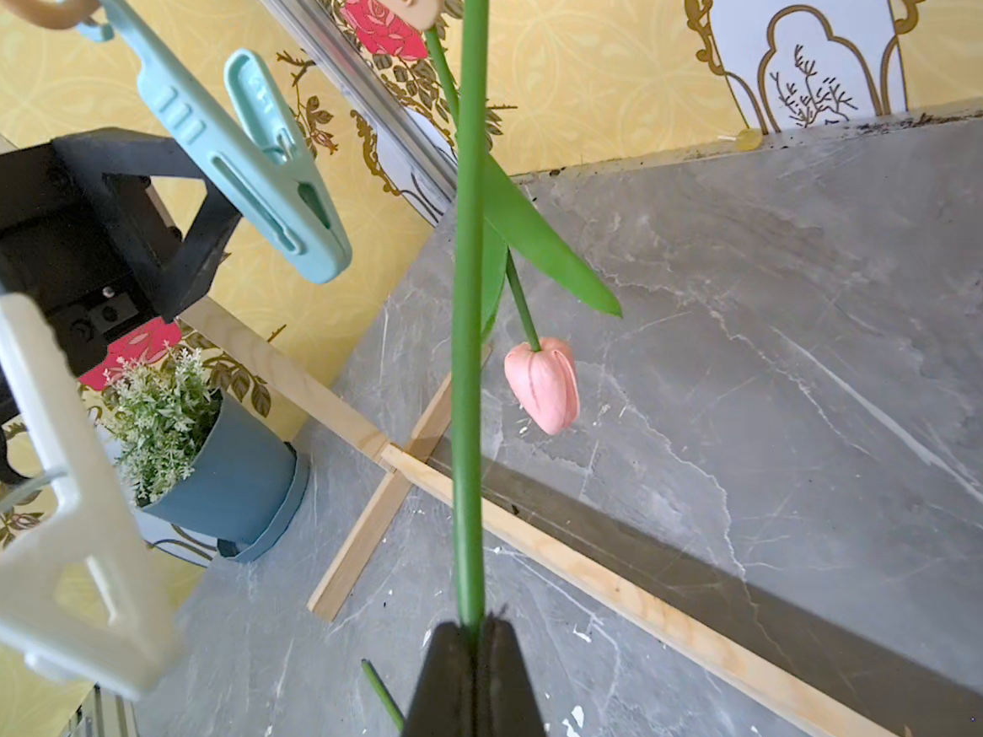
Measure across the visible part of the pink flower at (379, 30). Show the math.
Actual span ≈ 11.1 cm
Opposite edges: (344, 4), (418, 59)
Apparent span = √((418 − 344)² + (59 − 4)²) = 92 px
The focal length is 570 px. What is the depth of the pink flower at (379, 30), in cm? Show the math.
Distance from the camera = focal length × actual span / apparent span = 570 × 11.1 / 92 = 68.8 cm
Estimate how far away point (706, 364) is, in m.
0.399
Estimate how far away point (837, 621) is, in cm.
27.0
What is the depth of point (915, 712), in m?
0.236
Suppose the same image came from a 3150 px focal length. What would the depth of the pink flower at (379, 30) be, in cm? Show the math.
Distance from the camera = focal length × actual span / apparent span = 3150 × 11.1 / 92 = 380.1 cm
